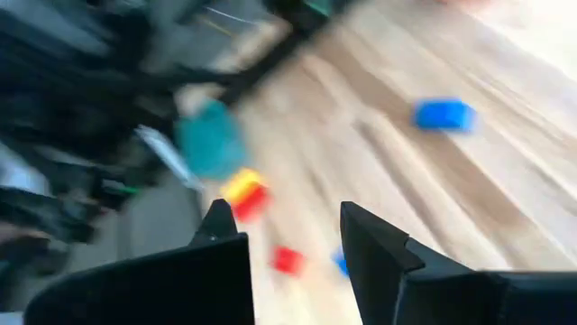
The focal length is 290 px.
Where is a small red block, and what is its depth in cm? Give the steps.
Location: (289, 258)
Opposite edges: (275, 257), (301, 265)
Span in the image = sqrt((301 - 275)^2 + (265 - 257)^2) = 27 px
Physical span ≈ 3.9 cm
Depth = focal length * physical span / span in the image = 290 * 3.9 / 27 = 41.9 cm
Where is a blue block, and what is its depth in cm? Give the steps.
Location: (444, 114)
Opposite edges: (443, 129), (445, 98)
Span in the image = sqrt((445 - 443)^2 + (129 - 98)^2) = 31 px
Physical span ≈ 3.9 cm
Depth = focal length * physical span / span in the image = 290 * 3.9 / 31 = 36.5 cm
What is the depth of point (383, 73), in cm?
45.6
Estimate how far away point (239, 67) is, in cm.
67.2
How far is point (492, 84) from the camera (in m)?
0.363
